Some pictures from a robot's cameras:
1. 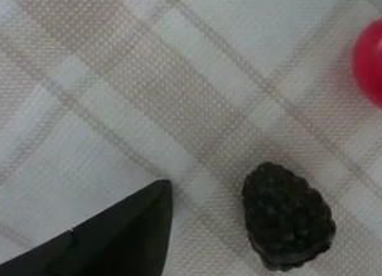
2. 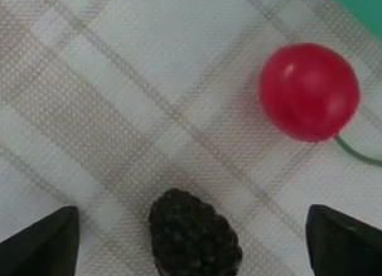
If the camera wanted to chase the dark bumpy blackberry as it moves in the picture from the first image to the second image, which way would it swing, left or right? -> left
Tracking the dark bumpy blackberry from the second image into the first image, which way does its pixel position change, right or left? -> right
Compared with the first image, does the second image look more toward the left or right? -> right
